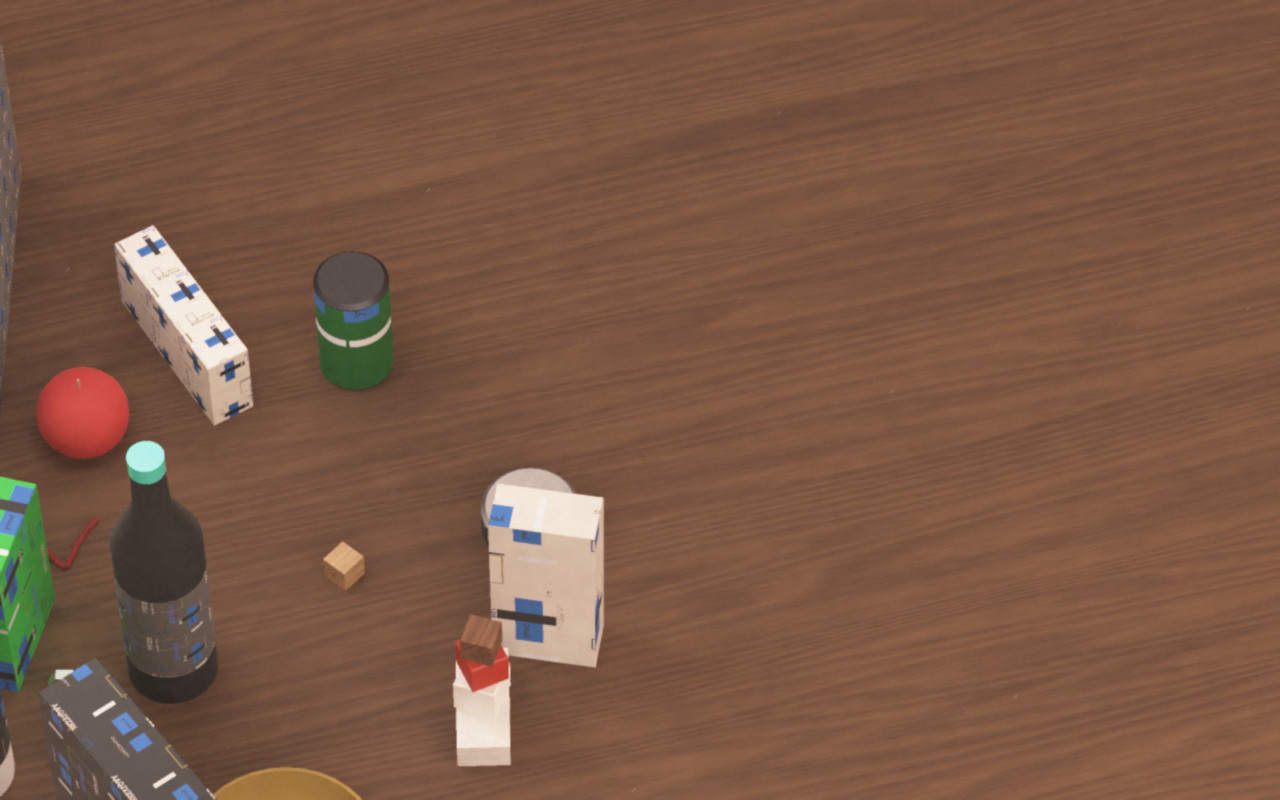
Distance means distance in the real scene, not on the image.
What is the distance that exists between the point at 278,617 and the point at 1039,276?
766mm

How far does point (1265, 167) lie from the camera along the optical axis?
4.324 m

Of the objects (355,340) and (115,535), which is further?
(355,340)

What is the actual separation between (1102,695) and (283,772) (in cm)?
69.3

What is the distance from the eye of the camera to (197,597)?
3867mm

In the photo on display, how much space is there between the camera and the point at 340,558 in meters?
4.026

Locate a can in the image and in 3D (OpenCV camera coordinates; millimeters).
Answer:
(353, 320), at (-248, -69, 4080)

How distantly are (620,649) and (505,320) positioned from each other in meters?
0.368

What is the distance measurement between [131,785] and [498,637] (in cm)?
41.7

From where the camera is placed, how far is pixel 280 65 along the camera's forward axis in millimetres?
4391

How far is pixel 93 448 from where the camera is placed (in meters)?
4.079

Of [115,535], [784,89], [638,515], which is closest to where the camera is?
[115,535]

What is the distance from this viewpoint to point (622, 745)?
394.3 centimetres

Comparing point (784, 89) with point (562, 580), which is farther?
point (784, 89)

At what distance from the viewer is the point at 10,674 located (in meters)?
3.950

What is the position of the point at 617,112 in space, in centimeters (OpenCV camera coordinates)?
(-2.1, -26.6, 435.9)

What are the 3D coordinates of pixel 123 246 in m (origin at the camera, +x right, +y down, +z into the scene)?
(-0.455, -0.135, 4.154)

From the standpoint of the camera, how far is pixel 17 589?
3903 mm
